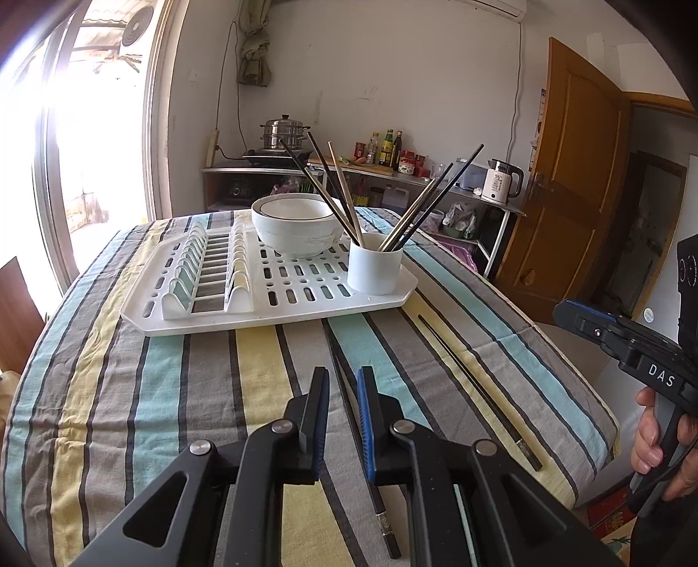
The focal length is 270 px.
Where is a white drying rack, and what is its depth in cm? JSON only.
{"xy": [204, 280], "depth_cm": 33.0}
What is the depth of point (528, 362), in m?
0.284
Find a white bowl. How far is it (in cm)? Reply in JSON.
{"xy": [294, 237], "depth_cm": 35.3}
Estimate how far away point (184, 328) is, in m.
0.238
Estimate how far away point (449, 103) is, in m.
1.245
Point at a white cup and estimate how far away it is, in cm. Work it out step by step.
Location: (374, 272)
Opposite edges: (349, 261), (400, 266)
Span in the image = √((400 - 349)² + (266 - 261)²) = 51 px
Real span ≈ 6.4 cm
Depth = focal length × real span / span in the image = 270 × 6.4 / 51 = 33.9 cm
